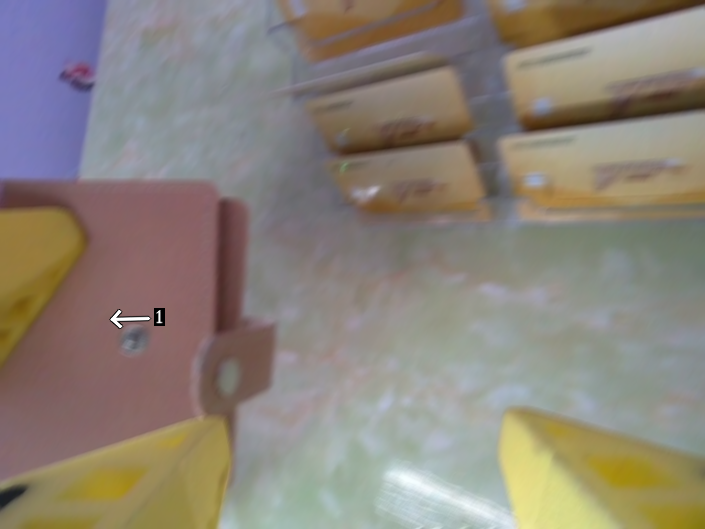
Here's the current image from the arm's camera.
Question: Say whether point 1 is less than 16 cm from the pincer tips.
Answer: yes

